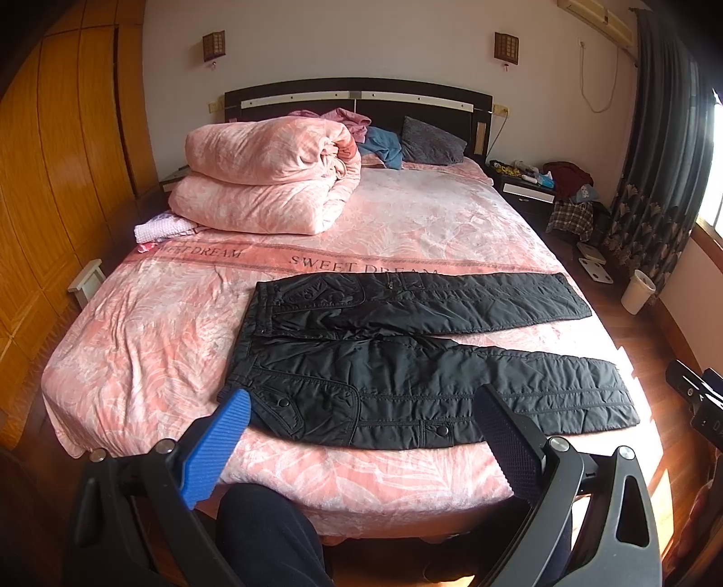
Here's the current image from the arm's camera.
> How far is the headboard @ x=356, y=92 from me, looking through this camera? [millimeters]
1472
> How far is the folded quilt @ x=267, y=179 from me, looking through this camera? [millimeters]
771
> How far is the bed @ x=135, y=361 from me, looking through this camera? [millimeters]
474
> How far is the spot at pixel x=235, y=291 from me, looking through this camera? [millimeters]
660
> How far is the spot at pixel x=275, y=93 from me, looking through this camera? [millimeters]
1458
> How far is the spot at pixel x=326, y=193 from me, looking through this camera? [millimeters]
902
